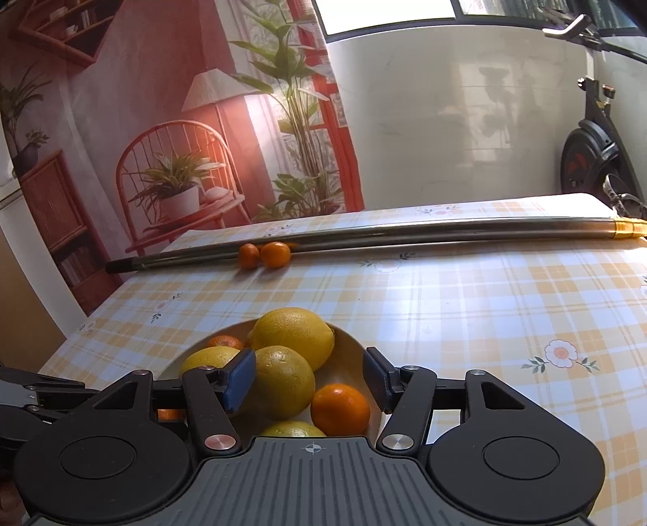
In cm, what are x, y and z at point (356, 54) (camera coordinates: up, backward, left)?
(102.9, -105.8, -20.7)

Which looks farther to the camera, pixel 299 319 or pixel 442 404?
pixel 299 319

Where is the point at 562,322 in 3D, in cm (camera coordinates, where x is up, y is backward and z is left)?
(-3.4, -19.5, -22.2)

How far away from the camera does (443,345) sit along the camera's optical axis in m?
0.226

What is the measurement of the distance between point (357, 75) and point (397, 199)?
2.100 ft

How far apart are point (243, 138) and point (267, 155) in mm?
114

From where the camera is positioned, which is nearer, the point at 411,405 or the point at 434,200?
the point at 411,405

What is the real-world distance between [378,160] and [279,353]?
134.7 centimetres

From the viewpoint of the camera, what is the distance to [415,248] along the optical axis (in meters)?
0.363

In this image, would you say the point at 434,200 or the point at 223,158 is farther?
the point at 434,200

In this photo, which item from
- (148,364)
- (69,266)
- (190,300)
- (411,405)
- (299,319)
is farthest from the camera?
(69,266)

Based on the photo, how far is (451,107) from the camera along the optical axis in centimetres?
108.4

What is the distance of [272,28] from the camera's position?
32.07 inches

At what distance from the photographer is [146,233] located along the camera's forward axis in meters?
0.931

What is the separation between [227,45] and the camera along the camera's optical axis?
2.552 feet

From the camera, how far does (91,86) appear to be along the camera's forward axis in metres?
0.628

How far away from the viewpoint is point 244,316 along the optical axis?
0.338 m

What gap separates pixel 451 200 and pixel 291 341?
1.404 meters

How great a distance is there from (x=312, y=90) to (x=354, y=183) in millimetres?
430

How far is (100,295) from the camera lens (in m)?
0.910

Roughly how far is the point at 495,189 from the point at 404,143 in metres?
0.510

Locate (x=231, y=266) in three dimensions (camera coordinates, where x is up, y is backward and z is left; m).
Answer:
(0.027, -0.458, 0.122)

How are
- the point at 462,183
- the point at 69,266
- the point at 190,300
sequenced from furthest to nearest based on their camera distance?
the point at 462,183, the point at 69,266, the point at 190,300
